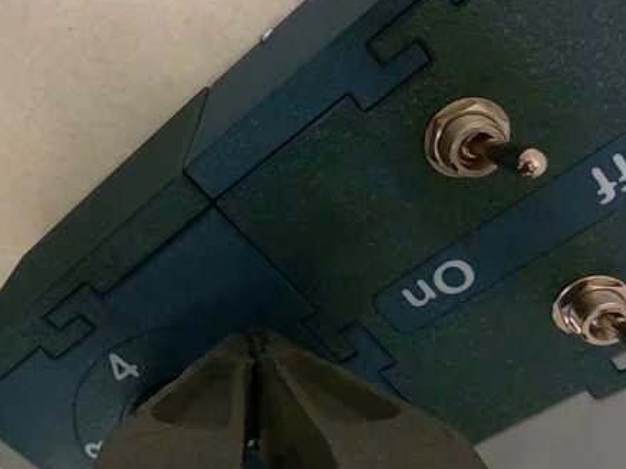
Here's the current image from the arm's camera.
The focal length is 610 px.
The spot at pixel [20, 50] is it farther from camera than the spot at pixel [197, 350]? Yes or no?
Answer:
yes
I need the actual distance from the spot at pixel [197, 350] to the spot at pixel [484, 95], not the on-screen one.
Answer:
8.8 cm
Pick the nearer of the spot at pixel [586, 184] and the spot at pixel [600, 386].
Answer:
the spot at pixel [586, 184]
